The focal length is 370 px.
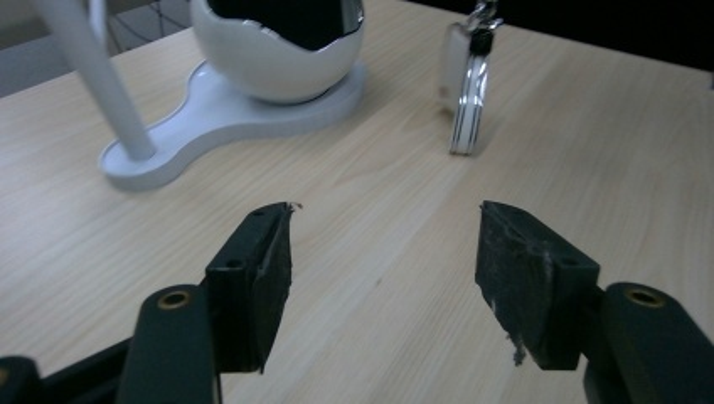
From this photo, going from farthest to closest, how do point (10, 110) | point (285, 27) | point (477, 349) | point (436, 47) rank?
point (436, 47) > point (10, 110) > point (285, 27) > point (477, 349)

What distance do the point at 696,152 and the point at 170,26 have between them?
6.123ft

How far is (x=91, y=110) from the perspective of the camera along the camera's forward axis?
12.95 inches

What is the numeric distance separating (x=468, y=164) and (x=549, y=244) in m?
0.213

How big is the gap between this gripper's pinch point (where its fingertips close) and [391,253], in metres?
0.113

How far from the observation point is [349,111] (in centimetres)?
32.5

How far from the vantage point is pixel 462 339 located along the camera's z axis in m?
0.187

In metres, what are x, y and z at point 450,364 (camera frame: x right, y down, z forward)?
(0.046, 0.079, 0.178)

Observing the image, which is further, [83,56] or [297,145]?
[297,145]

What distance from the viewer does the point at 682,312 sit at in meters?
0.060

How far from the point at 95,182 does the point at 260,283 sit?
0.257 m

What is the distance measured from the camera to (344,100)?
317 millimetres

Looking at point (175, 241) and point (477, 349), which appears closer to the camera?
point (477, 349)

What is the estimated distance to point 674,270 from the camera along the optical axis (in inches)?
8.46

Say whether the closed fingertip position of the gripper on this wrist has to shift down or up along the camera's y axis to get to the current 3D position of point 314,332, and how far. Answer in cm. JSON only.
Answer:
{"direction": "down", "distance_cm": 6.0}

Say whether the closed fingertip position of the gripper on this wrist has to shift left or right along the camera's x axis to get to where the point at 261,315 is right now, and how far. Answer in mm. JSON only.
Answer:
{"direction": "left", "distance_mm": 29}

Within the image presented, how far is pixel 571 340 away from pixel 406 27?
459 mm

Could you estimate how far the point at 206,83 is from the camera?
0.334 metres

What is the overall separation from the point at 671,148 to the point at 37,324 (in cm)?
44.8

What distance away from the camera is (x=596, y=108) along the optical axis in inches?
13.20

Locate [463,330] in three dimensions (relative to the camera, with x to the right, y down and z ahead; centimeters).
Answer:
(5.6, 6.7, 19.0)

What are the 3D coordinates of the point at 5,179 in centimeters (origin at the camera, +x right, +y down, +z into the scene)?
(-25.7, -1.7, 26.6)

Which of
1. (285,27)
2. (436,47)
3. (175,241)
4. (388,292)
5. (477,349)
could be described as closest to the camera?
(477,349)

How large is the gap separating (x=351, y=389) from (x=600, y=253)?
171 mm

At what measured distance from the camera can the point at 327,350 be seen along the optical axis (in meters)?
0.183

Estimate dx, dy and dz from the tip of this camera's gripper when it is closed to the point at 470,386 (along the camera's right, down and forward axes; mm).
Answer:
(44, 79, 58)

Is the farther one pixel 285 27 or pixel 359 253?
pixel 285 27
